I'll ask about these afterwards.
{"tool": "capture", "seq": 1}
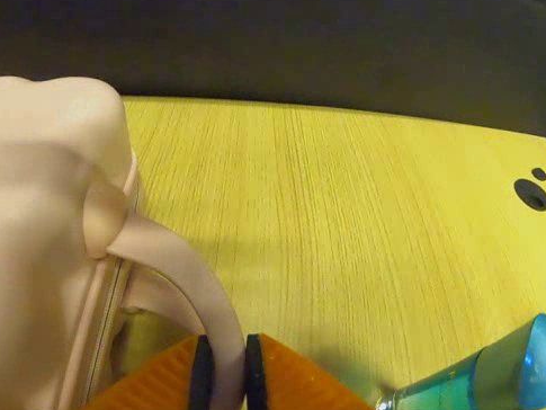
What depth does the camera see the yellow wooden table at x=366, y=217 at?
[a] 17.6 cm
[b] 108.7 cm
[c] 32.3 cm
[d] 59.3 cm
[c] 32.3 cm
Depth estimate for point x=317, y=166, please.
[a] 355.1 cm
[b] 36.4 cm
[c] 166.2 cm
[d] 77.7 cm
[b] 36.4 cm
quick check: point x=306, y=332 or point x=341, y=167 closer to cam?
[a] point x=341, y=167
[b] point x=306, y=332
[b] point x=306, y=332
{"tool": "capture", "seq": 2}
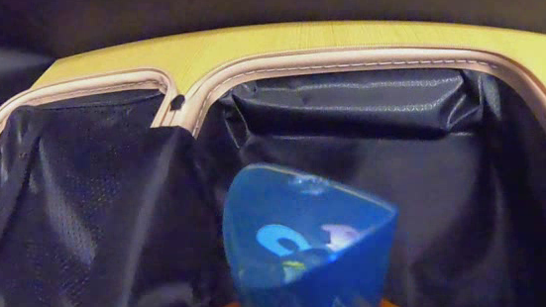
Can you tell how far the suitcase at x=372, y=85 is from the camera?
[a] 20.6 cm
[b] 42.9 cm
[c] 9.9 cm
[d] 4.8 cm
[a] 20.6 cm
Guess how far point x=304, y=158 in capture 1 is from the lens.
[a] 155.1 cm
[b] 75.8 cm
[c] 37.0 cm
[c] 37.0 cm
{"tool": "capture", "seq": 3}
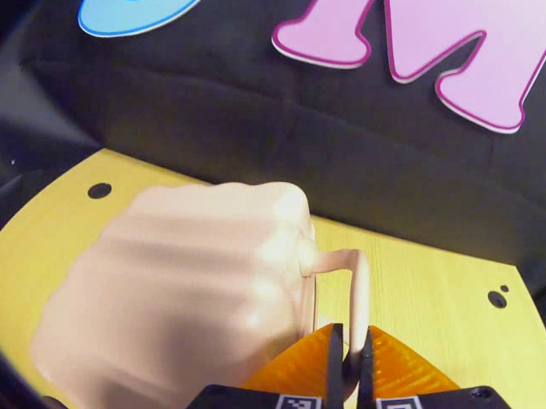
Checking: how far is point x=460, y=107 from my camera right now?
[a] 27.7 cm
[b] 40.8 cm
[a] 27.7 cm
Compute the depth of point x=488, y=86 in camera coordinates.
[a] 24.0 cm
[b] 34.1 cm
[a] 24.0 cm
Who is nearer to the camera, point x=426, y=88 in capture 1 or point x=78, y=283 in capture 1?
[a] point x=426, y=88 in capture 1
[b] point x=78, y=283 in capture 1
[b] point x=78, y=283 in capture 1
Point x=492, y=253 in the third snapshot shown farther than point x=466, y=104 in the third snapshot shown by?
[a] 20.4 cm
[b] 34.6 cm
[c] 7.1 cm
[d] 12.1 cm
[a] 20.4 cm
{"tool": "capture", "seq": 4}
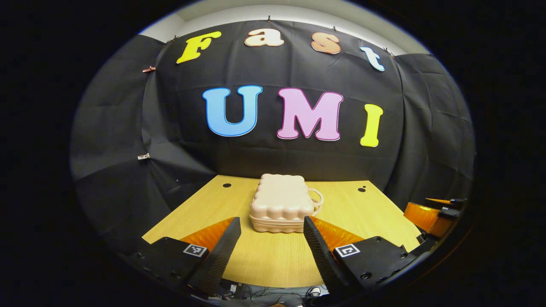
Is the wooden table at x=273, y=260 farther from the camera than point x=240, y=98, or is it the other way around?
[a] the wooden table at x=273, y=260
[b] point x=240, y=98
[b] point x=240, y=98
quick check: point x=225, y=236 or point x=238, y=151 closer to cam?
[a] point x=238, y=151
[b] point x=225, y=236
[b] point x=225, y=236
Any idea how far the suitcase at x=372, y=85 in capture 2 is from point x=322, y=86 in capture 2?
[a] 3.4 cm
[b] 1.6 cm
[a] 3.4 cm
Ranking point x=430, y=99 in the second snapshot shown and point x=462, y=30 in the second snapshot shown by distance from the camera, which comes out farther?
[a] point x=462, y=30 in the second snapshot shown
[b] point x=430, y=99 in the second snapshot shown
[a] point x=462, y=30 in the second snapshot shown
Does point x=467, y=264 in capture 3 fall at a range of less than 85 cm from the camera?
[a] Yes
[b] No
[a] Yes
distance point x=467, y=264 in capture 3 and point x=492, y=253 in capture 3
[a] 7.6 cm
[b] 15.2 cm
[a] 7.6 cm
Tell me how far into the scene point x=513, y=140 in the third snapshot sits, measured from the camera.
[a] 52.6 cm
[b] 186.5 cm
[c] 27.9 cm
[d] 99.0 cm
[c] 27.9 cm
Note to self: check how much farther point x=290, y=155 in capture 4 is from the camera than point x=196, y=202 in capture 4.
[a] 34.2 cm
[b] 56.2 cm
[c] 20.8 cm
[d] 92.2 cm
[c] 20.8 cm
